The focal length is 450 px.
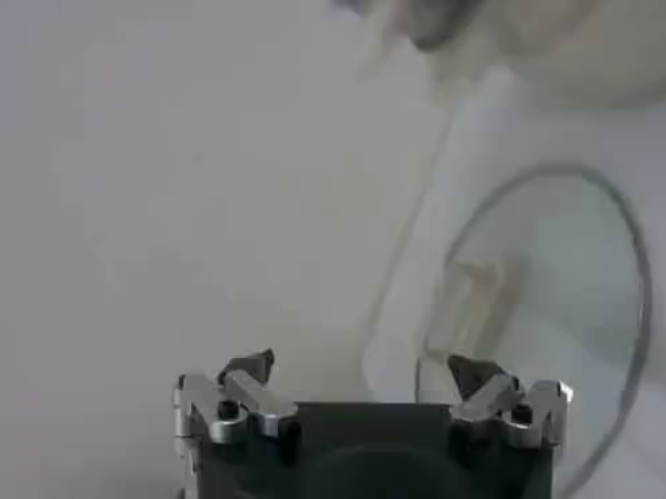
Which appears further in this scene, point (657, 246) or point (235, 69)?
point (235, 69)

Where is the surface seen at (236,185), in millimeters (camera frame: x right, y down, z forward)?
(-138, -93, 646)

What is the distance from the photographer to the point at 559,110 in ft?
1.250

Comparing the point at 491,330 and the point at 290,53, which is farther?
the point at 290,53

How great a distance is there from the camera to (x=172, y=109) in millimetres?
609

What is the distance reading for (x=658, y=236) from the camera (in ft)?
0.853

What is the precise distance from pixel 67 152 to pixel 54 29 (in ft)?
0.505

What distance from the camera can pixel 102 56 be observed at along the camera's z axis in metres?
0.583

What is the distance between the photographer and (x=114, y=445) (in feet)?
2.411

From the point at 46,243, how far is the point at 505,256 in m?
0.612

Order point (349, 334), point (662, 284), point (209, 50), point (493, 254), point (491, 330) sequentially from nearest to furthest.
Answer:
1. point (662, 284)
2. point (491, 330)
3. point (493, 254)
4. point (209, 50)
5. point (349, 334)

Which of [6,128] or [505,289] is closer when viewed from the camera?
[505,289]

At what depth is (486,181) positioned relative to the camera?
0.476 metres

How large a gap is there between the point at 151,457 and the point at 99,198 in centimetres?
43.6

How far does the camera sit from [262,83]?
613 mm

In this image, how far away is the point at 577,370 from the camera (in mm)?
296

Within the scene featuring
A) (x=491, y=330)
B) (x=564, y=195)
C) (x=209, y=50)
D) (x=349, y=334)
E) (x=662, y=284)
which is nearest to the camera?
(x=662, y=284)

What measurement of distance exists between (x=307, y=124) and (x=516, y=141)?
0.301 m

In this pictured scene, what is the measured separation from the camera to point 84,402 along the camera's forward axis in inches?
27.97

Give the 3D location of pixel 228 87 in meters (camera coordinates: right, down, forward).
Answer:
(-0.142, -0.221, 0.610)

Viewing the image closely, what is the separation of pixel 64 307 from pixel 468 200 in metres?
0.593

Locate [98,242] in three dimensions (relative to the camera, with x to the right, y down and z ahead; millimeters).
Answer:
(-338, -11, 648)

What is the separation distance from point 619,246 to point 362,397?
56.3cm
